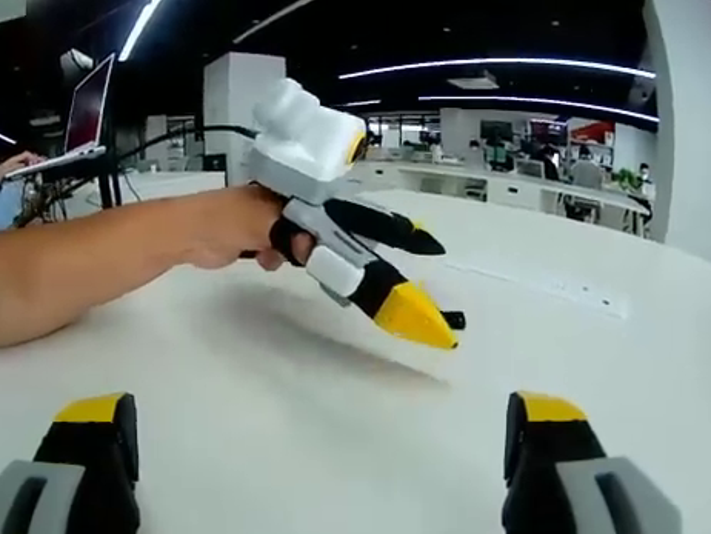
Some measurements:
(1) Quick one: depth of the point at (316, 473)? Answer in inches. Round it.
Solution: 5 in.
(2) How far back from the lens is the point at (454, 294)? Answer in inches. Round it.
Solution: 12 in.
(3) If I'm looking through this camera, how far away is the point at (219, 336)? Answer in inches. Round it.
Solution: 10 in.
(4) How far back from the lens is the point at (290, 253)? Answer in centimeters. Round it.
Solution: 21 cm.
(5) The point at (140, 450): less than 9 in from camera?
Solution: Yes.
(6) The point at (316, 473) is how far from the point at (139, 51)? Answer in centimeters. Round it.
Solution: 538 cm.
